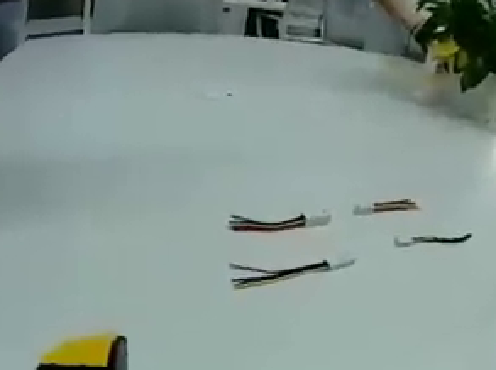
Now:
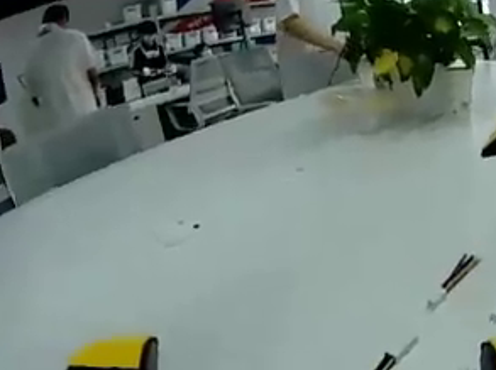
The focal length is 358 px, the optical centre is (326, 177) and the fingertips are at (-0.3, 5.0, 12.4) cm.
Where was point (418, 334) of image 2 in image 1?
[332, 215]
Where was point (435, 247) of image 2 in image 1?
[392, 184]
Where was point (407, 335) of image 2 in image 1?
[323, 210]
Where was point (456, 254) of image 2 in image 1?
[402, 196]
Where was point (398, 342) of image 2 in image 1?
[315, 211]
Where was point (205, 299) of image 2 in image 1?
[206, 141]
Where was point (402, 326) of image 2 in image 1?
[326, 210]
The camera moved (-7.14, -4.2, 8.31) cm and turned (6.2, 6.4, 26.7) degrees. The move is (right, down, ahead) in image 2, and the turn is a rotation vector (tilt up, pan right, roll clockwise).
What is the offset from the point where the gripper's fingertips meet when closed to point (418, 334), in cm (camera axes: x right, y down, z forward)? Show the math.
In image 1: (332, 215)
Lens distortion: too large to triangulate
Depth by eye ≈ 24.3 cm
Right of the camera ≈ 6.9 cm
Down from the camera ≈ 11.7 cm
Offset = (right, down, depth) - fingertips = (6.9, 11.7, 24.3) - (-0.3, 5.0, 12.4) = (7.2, 6.7, 11.9) cm
If I closed now, would that point be between the fingertips? no
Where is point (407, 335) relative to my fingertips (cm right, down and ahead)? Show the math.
In image 1: (323, 210)
Lens distortion: too large to triangulate
Depth by eye ≈ 24.4 cm
Right of the camera ≈ 6.0 cm
Down from the camera ≈ 11.8 cm
Offset = (right, down, depth) - fingertips = (6.0, 11.8, 24.4) - (-0.3, 5.0, 12.4) = (6.3, 6.8, 12.0) cm
If I closed now, would that point be between the fingertips? no
